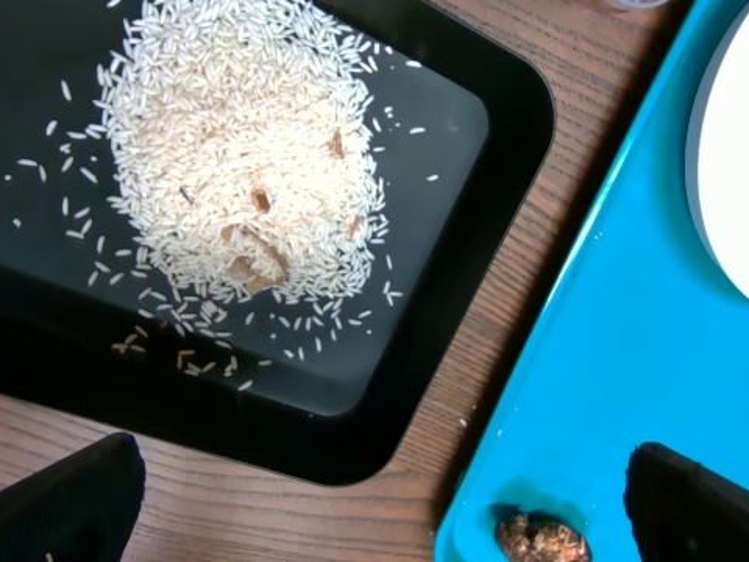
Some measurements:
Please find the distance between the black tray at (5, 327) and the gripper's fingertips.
0.193 m
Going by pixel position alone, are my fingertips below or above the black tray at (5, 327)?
below
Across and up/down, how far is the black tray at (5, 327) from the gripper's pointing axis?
left by 0.157 m / down by 0.035 m
